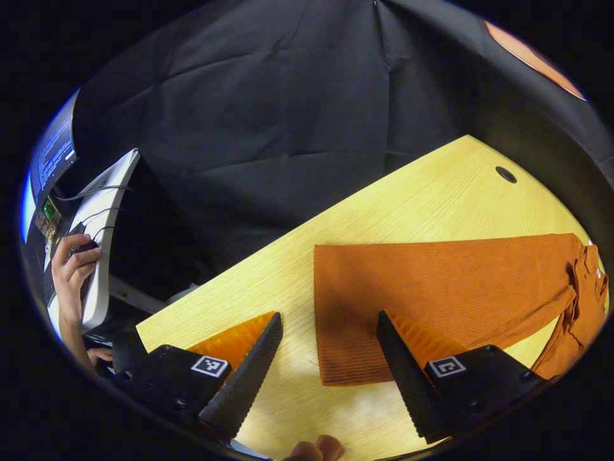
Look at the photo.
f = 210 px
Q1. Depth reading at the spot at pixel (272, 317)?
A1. approximately 13.0 cm

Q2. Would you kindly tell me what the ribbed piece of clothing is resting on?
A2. It is resting on the light wooden table.

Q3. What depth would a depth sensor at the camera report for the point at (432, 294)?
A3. approximately 13.9 cm

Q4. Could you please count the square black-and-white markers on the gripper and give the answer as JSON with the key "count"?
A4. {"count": 2}

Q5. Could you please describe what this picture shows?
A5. A gripper with two jaws is held over a light wooden table where a rust-orange ribbed garment is lying, with dark fabric hanging behind and a person's hand visible at the left.

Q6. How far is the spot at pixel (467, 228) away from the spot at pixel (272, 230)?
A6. approximately 65.4 cm

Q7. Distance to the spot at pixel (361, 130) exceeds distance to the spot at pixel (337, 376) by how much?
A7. approximately 37.3 cm

